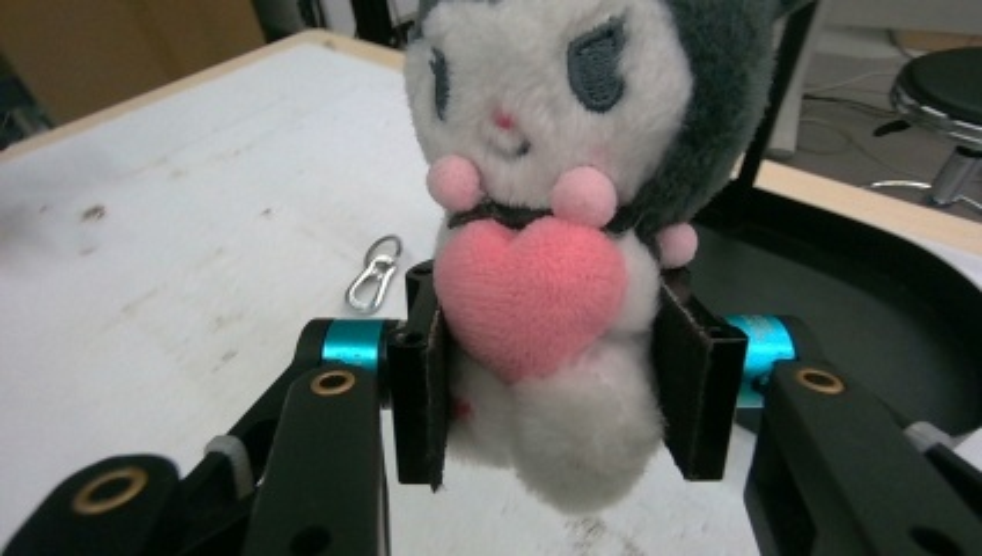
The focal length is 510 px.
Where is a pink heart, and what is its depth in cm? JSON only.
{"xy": [545, 232], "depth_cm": 7.8}
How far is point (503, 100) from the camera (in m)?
0.078
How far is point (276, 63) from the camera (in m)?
0.631
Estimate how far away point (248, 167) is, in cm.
45.6
